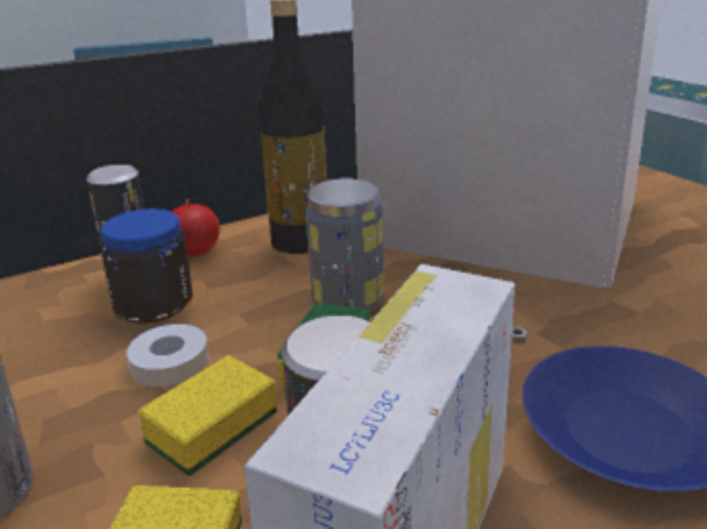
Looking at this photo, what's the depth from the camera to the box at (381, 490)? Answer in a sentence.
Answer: It's roughly 28.2 cm from the lens.
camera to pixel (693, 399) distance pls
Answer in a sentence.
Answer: It's 54.3 cm away.
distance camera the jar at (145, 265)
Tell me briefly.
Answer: Maybe 66.4 cm.
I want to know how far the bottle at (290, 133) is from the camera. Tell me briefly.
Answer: Roughly 75.5 cm.
